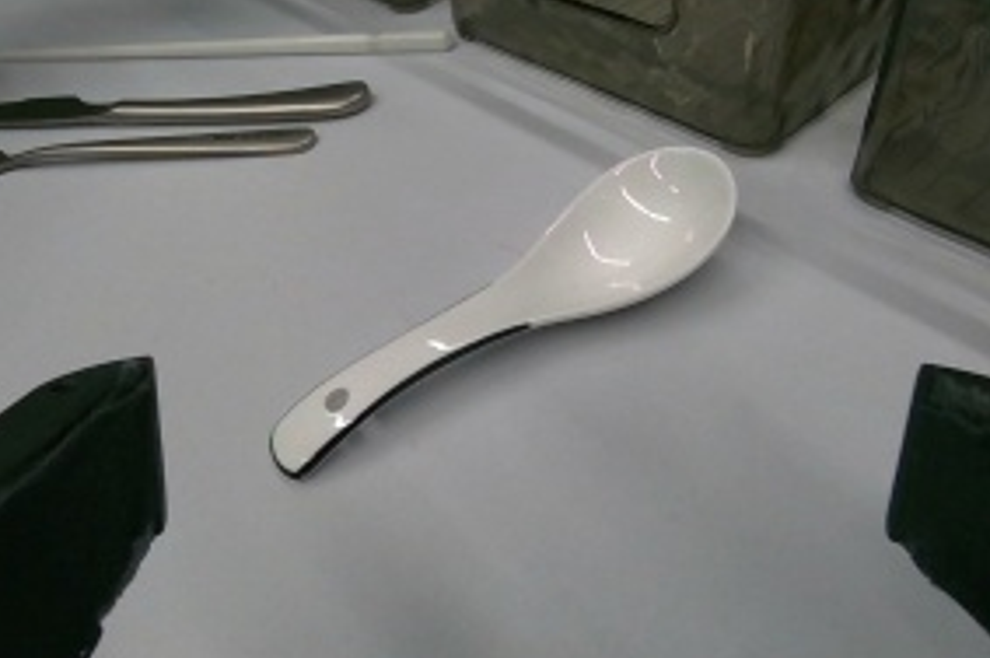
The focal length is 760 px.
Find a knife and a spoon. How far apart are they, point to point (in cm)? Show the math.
Knife: at (320, 103), depth ≈ 28.7 cm
Spoon: at (634, 232), depth ≈ 20.3 cm
Difference across the image ≈ 11.4 cm
Depth difference = 28.7 - 20.3 = 8.4 cm
Distance = √(difference across the image² + depth difference²) = √(11.4² + 8.4²) = 14.2 cm
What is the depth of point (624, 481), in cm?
16.4
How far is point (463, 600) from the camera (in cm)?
15.2
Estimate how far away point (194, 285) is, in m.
0.234
